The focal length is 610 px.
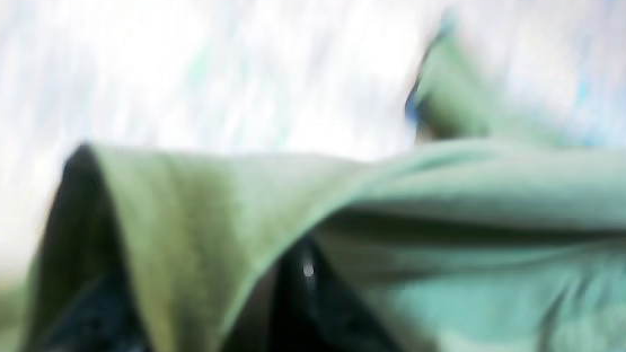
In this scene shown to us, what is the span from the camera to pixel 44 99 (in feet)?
1.13

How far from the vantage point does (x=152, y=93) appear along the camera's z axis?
1.283 feet

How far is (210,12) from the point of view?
1.494 ft

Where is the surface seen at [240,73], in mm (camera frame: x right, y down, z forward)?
(-53, -70, 442)

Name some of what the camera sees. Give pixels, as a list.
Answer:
- t-shirt (518, 229)

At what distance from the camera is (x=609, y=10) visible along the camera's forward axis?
891 mm

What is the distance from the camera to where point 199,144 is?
392 mm

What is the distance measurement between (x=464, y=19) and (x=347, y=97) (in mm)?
218

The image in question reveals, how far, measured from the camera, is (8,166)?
12.29 inches

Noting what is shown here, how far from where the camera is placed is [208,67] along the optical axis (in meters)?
0.43

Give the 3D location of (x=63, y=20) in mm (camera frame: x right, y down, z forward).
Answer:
(-154, -95, 378)

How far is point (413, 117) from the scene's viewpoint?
0.53 meters

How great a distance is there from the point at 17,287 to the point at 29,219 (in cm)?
3.9
